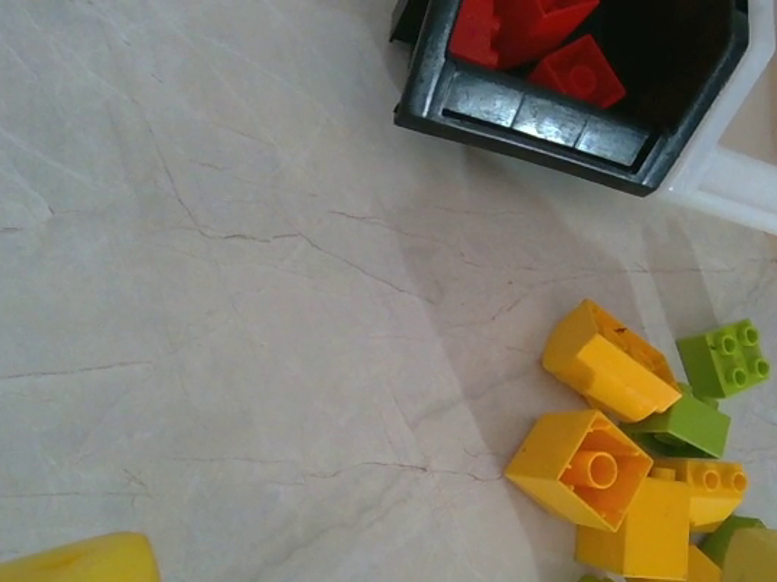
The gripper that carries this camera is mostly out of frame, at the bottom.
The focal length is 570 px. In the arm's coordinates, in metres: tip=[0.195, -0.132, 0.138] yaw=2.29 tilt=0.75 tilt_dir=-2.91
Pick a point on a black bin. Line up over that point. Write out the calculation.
Black bin: at (544, 121)
Going straight down, the gripper lands at: (301, 505)
Offset right in the picture ≈ 0.081 m
Offset up in the picture ≈ 0.146 m
Picture right, in the arm's axes = (cos(yaw), sin(yaw)) = (cos(2.29), sin(2.29)) = (-0.659, 0.752)
Picture up, in the arm's axes = (-sin(yaw), cos(yaw)) = (-0.752, -0.659)
Move = offset right × picture right + offset up × picture up = 0.081 × (-0.659, 0.752) + 0.146 × (-0.752, -0.659) = (-0.163, -0.035) m
Target = tip + move = (0.195, -0.132) + (-0.163, -0.035) = (0.032, -0.167) m
Length of the move = √((-0.163)² + (-0.035)²) = 0.167 m
Lined up before the move (within 0.02 m)? 0.167 ≥ 0.02, so no
